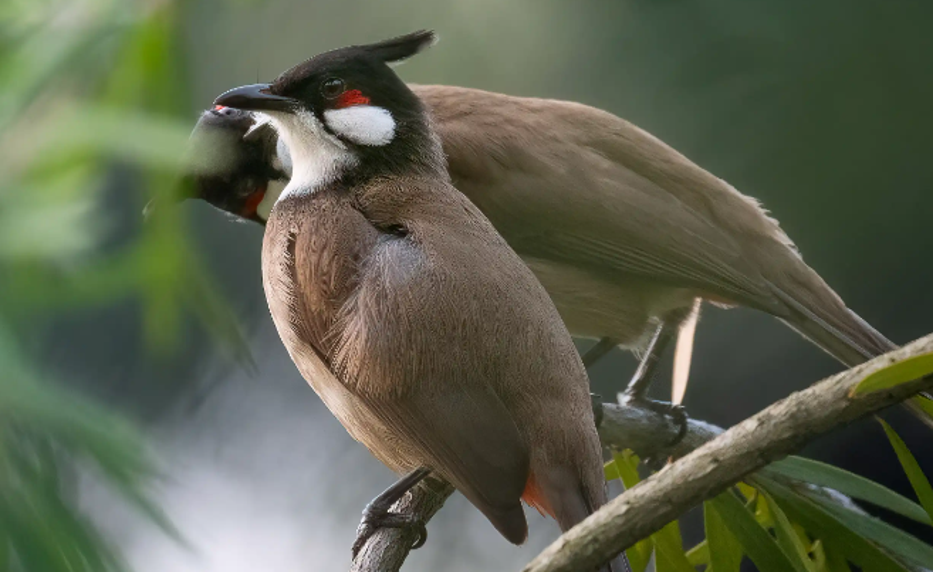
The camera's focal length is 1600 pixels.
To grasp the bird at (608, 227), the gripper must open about 2 inches.
